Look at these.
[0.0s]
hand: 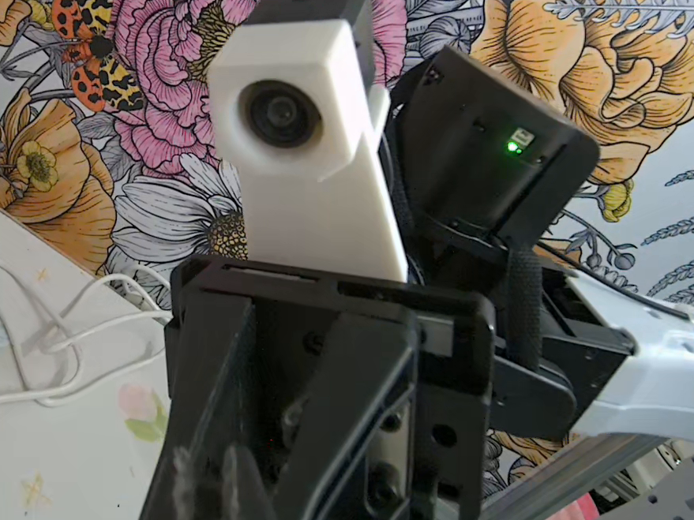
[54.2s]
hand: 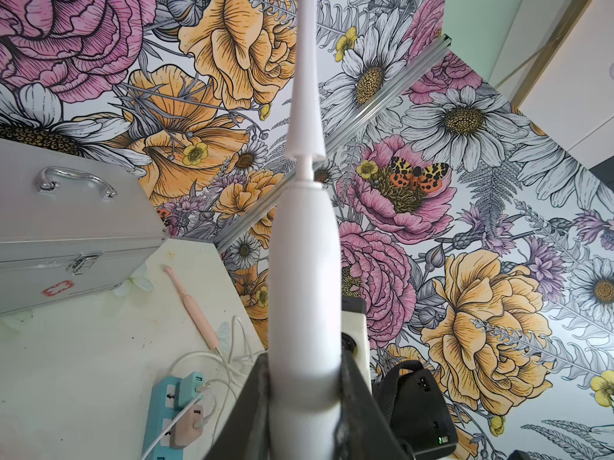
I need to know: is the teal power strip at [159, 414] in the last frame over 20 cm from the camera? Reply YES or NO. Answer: YES
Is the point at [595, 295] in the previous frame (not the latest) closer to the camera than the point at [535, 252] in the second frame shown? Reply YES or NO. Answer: YES
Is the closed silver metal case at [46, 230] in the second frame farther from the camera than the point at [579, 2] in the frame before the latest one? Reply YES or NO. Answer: NO
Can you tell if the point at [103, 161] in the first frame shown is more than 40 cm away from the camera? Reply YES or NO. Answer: YES
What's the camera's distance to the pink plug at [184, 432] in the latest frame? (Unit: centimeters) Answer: 40.2 cm
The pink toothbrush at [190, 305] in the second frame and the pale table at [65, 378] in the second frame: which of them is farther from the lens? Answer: The pink toothbrush
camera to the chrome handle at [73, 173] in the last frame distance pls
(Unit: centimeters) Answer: 37.7 cm
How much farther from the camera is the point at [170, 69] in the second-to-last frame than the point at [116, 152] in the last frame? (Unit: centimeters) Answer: 8.9 cm
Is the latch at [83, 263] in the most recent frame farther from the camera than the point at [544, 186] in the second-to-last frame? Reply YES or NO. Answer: YES
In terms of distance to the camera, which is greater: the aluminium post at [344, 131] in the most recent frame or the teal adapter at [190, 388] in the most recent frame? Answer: The aluminium post
